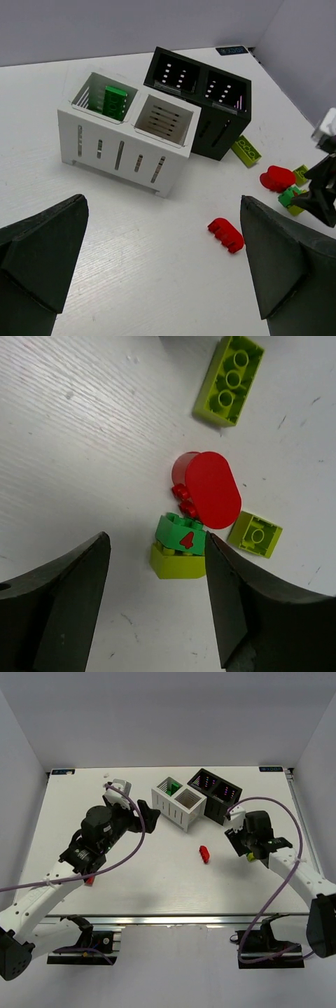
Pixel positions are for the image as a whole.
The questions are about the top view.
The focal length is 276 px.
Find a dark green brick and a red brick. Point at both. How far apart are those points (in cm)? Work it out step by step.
Dark green brick: pixel (113, 100), depth ≈ 43.3 cm
Red brick: pixel (225, 234), depth ≈ 45.2 cm
Difference in the image plane ≈ 28.2 cm
Depth difference = 45.2 - 43.3 = 1.9 cm
Total distance = √(difference in the image plane² + depth difference²) = √(28.2² + 1.9²) = 28.3 cm
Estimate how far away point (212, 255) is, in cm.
45.7
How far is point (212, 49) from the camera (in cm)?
77.1
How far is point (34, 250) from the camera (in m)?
0.09
